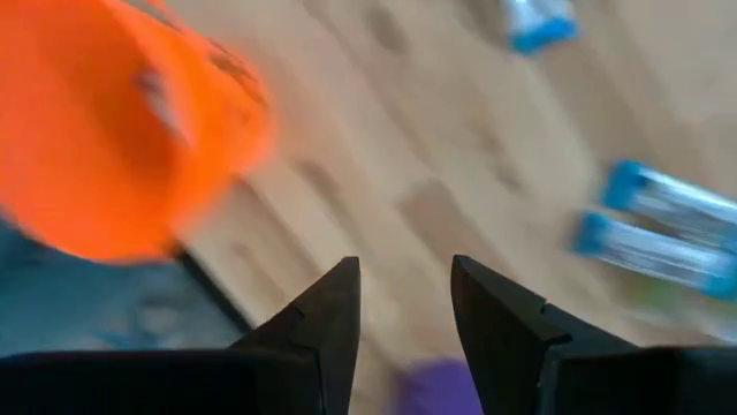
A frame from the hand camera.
To bring the tool in line with the blue-silver candy bar located at 684,263, nudge it right.
To be level with the blue-silver candy bar located at 684,263, the gripper must still advance 11.5 centimetres.
